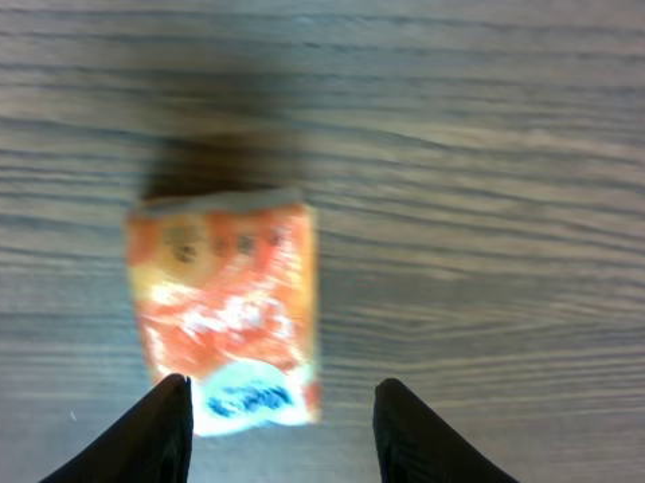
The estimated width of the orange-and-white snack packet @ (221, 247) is 5.0 centimeters.
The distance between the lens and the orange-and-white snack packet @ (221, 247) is 11.7 centimeters.
